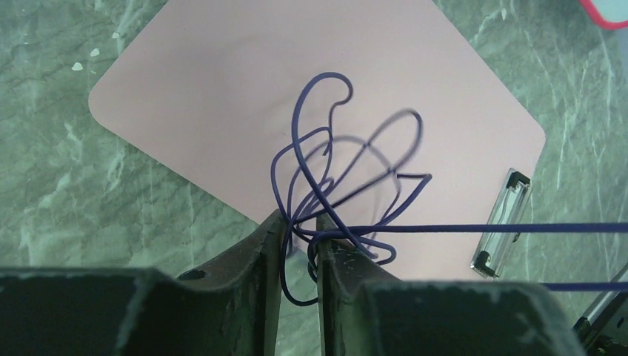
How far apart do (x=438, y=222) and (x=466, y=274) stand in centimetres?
5.4

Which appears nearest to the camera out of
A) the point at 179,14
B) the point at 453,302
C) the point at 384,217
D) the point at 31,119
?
the point at 453,302

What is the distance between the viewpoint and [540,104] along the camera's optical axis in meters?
0.312

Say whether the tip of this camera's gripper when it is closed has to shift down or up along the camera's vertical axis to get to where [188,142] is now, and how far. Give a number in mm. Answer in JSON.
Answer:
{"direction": "up", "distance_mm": 38}

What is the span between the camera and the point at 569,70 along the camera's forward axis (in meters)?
0.334

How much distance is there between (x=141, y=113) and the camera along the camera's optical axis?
0.163 metres

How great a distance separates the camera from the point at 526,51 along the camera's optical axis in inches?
11.96

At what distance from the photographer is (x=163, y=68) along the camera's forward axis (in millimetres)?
168

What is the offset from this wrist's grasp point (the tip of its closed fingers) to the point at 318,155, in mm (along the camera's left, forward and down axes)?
(-10, 56, -33)

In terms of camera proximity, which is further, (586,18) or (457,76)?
(586,18)

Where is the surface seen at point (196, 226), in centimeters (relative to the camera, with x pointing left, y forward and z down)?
(6.4, 17.5, 2.6)

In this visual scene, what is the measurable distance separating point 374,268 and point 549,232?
0.313 m

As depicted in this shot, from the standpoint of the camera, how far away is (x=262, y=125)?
0.191 meters

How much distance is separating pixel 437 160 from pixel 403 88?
62 mm

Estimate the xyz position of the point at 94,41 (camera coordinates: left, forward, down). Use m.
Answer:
(0.109, 0.157, -0.068)

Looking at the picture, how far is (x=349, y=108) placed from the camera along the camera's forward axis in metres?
0.217

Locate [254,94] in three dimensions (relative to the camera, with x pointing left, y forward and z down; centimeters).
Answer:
(3.5, 18.9, -5.0)

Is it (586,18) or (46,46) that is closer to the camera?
(46,46)

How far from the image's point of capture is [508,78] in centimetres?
29.2

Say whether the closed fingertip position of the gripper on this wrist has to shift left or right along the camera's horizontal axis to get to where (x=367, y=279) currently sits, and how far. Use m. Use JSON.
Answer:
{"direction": "right", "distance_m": 0.019}

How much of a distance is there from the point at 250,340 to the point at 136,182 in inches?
4.84

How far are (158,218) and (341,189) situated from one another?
0.110 meters

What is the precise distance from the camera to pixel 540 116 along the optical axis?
311 millimetres

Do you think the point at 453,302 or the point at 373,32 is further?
the point at 373,32

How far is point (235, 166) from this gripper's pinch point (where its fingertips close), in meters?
0.057

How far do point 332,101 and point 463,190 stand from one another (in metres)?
0.136

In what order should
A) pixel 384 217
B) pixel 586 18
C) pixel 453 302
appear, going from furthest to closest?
pixel 586 18, pixel 384 217, pixel 453 302
